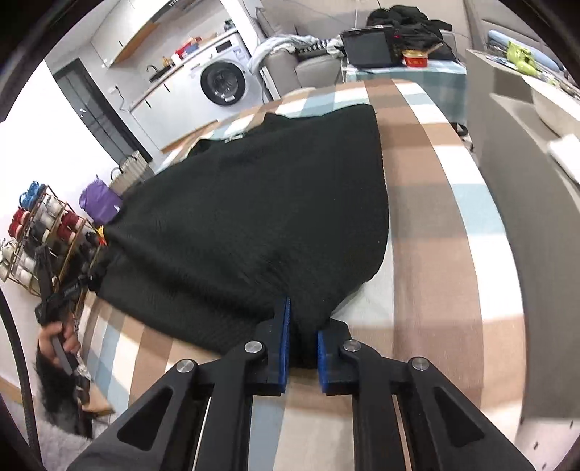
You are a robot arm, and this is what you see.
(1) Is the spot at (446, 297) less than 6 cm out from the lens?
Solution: No.
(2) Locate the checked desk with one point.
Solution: (435, 225)
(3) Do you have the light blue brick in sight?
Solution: No.
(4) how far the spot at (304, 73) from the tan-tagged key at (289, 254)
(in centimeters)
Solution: I can't spot any tan-tagged key.
